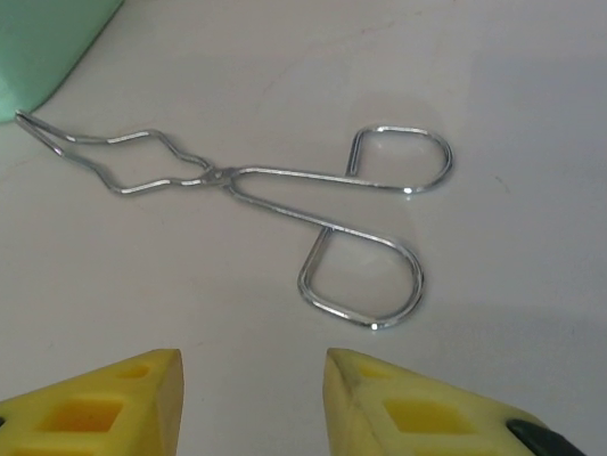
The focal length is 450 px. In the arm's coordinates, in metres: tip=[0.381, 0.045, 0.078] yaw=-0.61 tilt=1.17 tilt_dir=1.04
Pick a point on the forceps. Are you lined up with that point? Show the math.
Forceps: pixel (219, 177)
Going straight down, the gripper lands at: (289, 447)
Gap right in the image: about -0.029 m
Gap up in the image: about 0.124 m
Image right, in the arm's axes = (cos(yaw), sin(yaw)) = (cos(-0.61), sin(-0.61)) = (0.820, -0.573)
Image up, in the arm's axes = (-sin(yaw), cos(yaw)) = (0.573, 0.820)
Move = gap right * image right + gap up * image up = -0.029 * (0.820, -0.573) + 0.124 * (0.573, 0.820) = (0.047, 0.118) m
New position = tip + move = (0.381, 0.045) + (0.047, 0.118) = (0.428, 0.163) m
Distance to move = sqrt(0.047^2 + 0.118^2) = 0.127 m
Lined up (within 0.02 m)? 0.127 >= 0.02, so no
